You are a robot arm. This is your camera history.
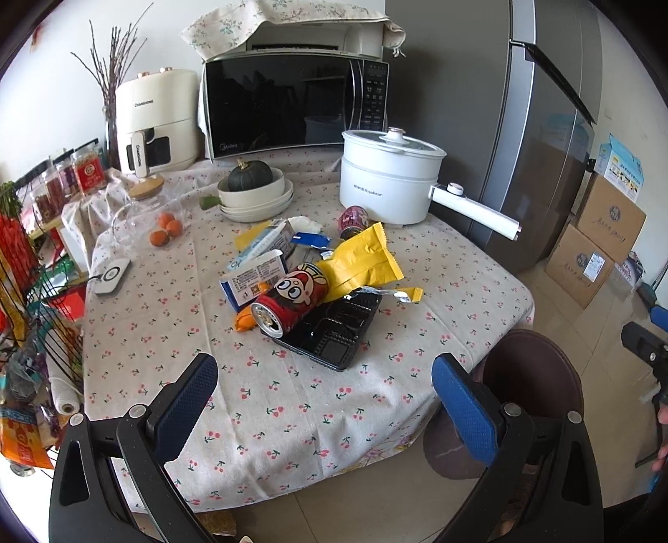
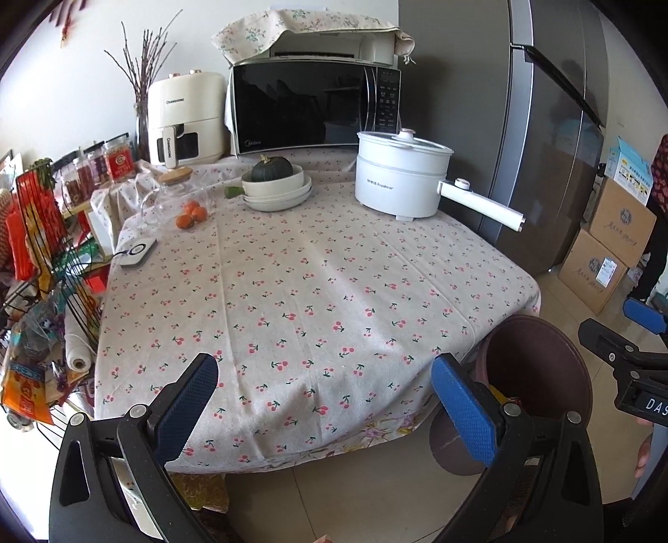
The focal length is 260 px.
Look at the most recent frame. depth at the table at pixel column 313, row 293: 0.368 metres
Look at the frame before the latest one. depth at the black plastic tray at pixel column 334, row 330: 0.289 metres
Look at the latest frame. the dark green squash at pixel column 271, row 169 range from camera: 0.534 metres
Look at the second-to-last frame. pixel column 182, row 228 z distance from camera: 0.483 metres
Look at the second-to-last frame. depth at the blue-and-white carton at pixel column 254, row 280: 0.329 metres
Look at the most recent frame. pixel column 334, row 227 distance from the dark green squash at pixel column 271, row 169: 0.203 metres
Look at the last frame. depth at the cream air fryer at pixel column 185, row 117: 0.504 metres
